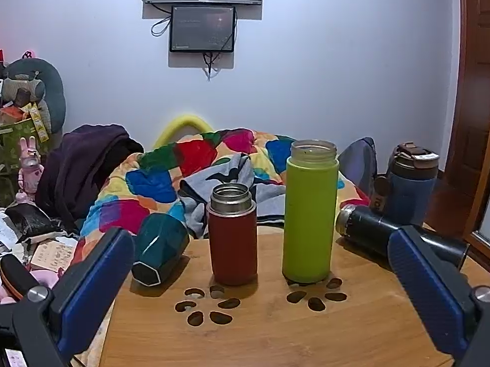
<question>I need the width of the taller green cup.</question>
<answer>62 millimeters</answer>
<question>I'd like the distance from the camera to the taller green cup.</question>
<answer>341 millimeters</answer>
